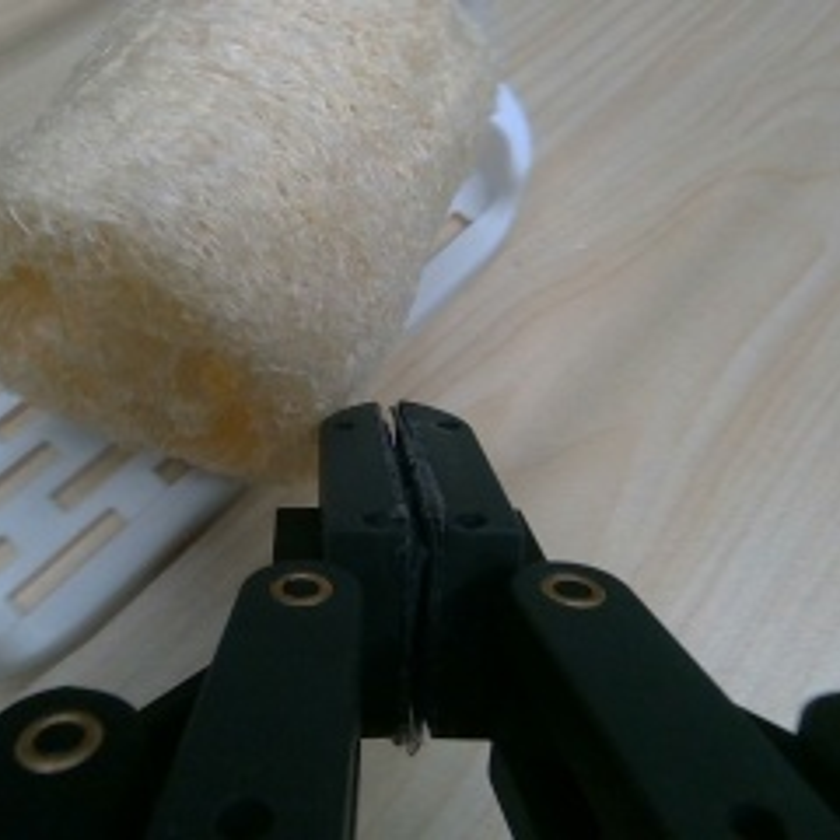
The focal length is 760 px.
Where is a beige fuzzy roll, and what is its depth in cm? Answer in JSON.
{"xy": [169, 260], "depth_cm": 9.1}
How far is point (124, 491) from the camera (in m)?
0.134
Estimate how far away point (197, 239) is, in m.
0.091
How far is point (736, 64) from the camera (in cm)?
19.4
